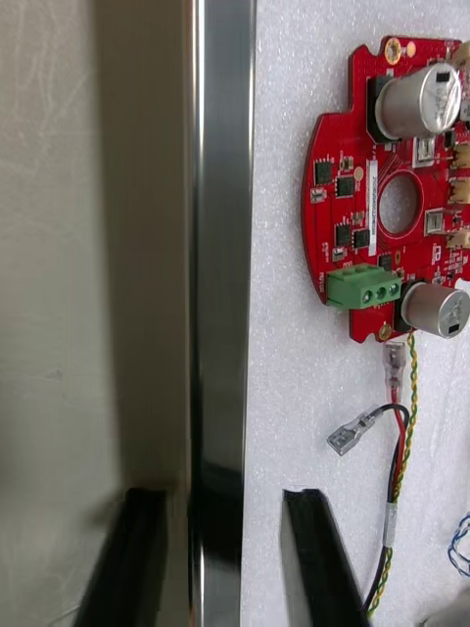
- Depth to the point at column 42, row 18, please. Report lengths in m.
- 0.067 m
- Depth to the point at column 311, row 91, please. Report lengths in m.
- 0.104 m
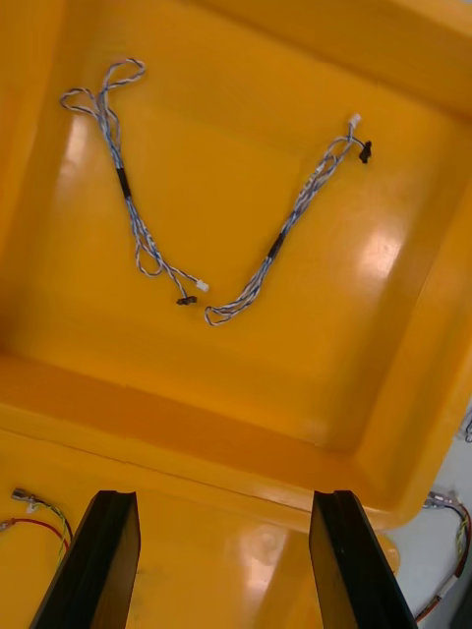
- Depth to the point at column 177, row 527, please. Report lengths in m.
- 0.313 m
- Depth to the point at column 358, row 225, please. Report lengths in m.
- 0.284 m
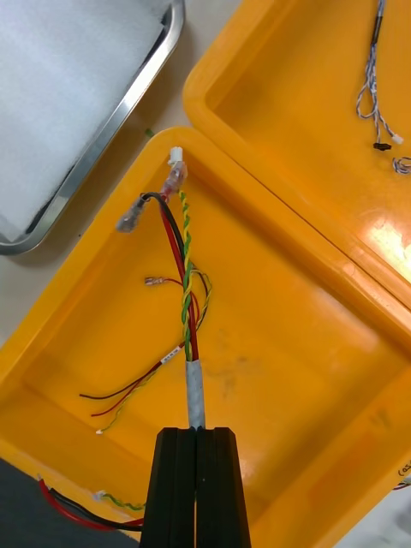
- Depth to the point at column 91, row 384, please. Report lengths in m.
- 0.337 m
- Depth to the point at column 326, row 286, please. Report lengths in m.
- 0.320 m
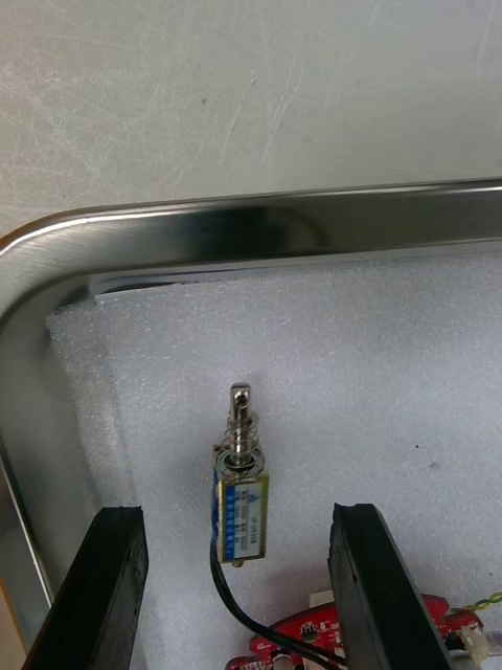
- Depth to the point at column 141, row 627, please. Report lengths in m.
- 0.143 m
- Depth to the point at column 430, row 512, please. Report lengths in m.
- 0.136 m
